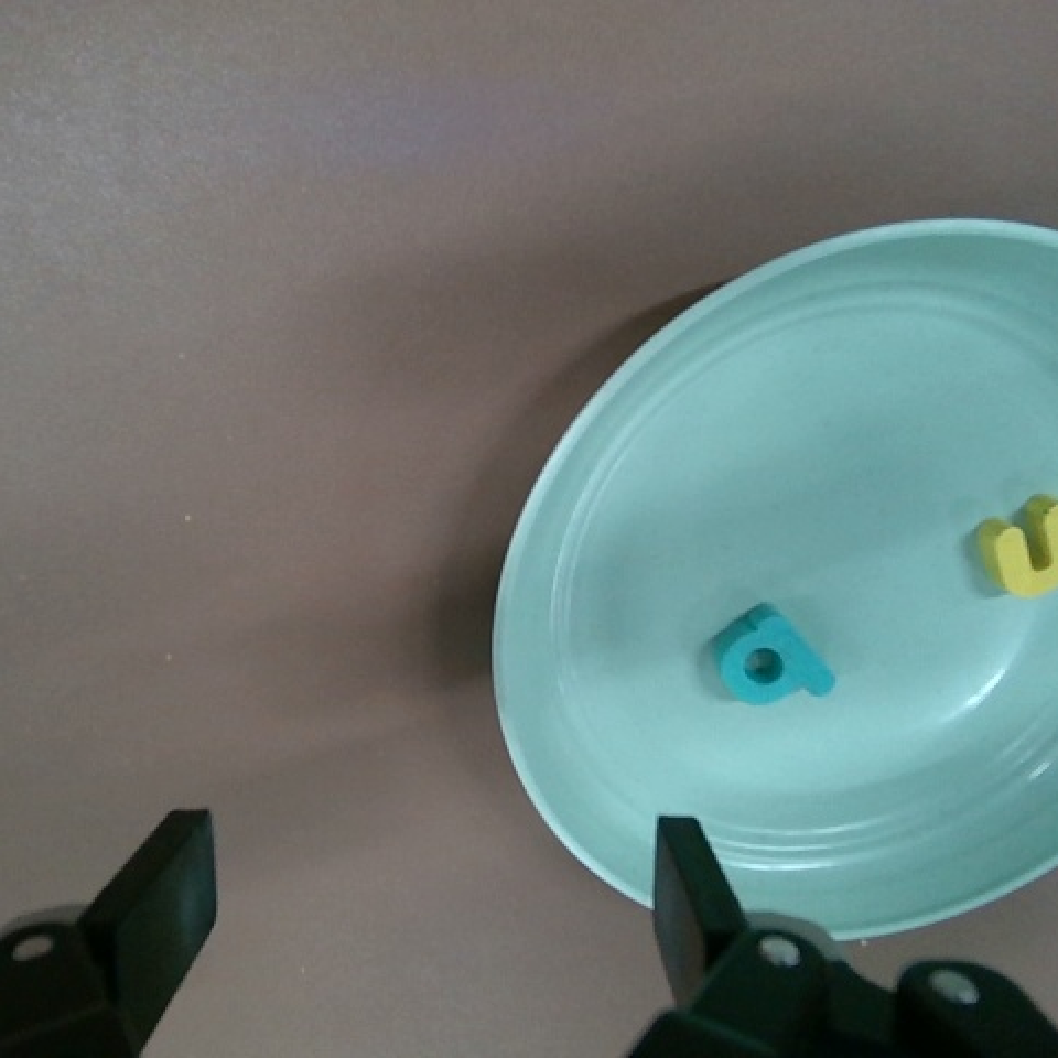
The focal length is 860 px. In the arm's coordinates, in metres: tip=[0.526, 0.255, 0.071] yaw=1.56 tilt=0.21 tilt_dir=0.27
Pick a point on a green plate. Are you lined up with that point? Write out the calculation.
Green plate: pixel (578, 552)
Going straight down, the gripper lands at: (438, 662)
Gap right in the picture: about 0.037 m
Gap up in the picture: about 0.035 m
Picture right, in the arm's axes = (cos(yaw), sin(yaw)) = (cos(1.56), sin(1.56)) = (0.011, 1.000)
Picture up, in the arm's axes = (-sin(yaw), cos(yaw)) = (-1.000, 0.011)
Move = gap right * picture right + gap up * picture up = 0.037 * (0.011, 1.000) + 0.035 * (-1.000, 0.011) = (-0.035, 0.037) m
Target = tip + move = (0.526, 0.255) + (-0.035, 0.037) = (0.491, 0.292) m
Distance to move = sqrt((-0.035)^2 + 0.037^2) = 0.051 m
Lined up (within 0.02 m)? 0.051 >= 0.02, so no
